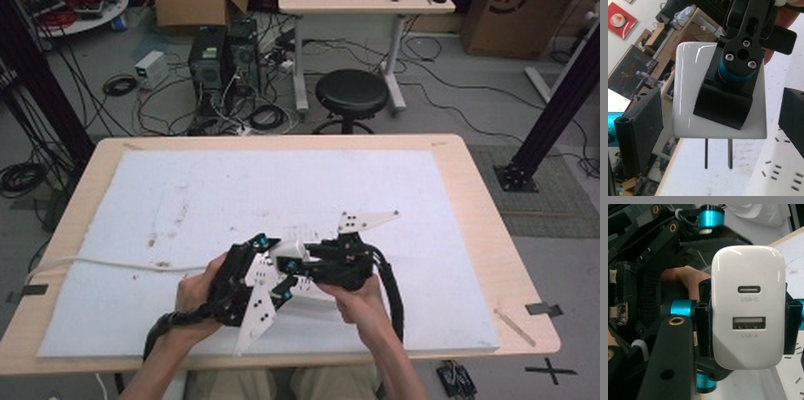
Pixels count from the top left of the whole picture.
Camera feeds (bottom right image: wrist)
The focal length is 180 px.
Q: What would you say the width of the white USB charger at pixel (x=748, y=310) is?
a. 2.0 centimeters b. 3.5 centimeters c. 1.1 centimeters d. 0.6 centimeters
A: b
Q: how long is the white USB charger at pixel (x=748, y=310)
a. 4.0 centimeters b. 6.1 centimeters c. 2.6 centimeters d. 9.4 centimeters
A: b
Q: What's the range from the camera to the white USB charger at pixel (x=748, y=310)?
a. 14.3 centimeters b. 8.7 centimeters
A: b
